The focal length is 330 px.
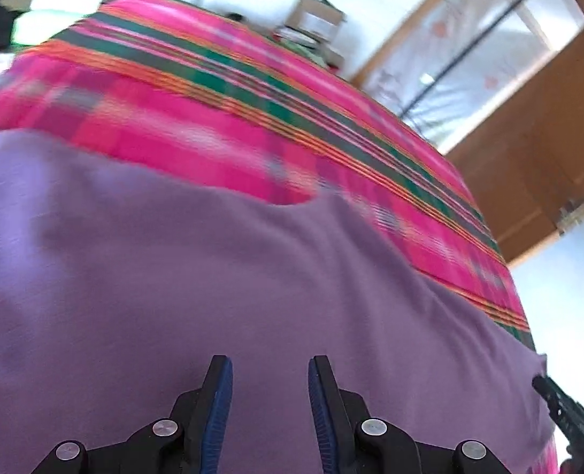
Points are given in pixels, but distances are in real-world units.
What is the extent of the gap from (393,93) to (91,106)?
182.7 cm

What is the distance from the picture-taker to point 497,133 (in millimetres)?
1517

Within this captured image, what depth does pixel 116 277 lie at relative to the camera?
0.120 metres

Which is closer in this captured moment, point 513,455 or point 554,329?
point 513,455

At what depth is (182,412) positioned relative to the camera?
0.078 m

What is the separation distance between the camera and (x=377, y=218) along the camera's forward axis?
0.995 ft

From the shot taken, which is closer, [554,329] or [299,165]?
[299,165]

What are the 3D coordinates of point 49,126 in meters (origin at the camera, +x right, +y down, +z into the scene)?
(-0.148, -0.075, 0.157)

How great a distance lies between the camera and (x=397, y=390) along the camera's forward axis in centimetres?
17.3

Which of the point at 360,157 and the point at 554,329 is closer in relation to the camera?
the point at 360,157

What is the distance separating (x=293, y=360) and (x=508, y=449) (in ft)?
0.879

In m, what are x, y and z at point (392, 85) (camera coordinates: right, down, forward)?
(0.568, -0.865, 1.664)

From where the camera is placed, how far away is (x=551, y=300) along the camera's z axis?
1112 millimetres

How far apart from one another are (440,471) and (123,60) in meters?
0.332

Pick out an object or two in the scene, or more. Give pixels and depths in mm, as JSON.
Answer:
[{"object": "purple garment", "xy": [114, 286], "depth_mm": 118}]

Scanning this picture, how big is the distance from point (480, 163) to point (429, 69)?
1.928 ft

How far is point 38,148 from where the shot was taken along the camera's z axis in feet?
0.395

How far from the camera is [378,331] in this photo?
0.621 feet
